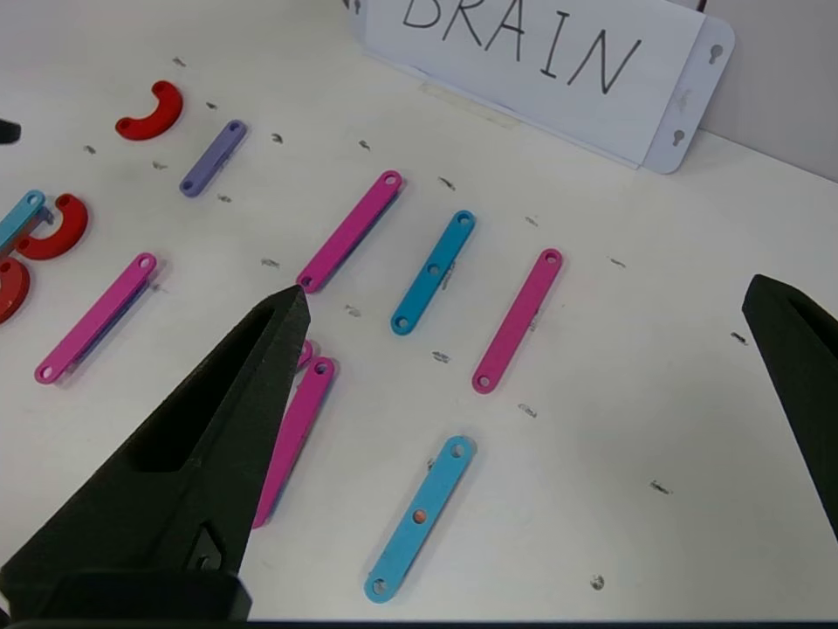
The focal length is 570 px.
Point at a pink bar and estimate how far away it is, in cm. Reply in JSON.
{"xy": [546, 269], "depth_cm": 44.6}
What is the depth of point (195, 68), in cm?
56.9
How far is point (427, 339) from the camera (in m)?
0.44
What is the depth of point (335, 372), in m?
0.44
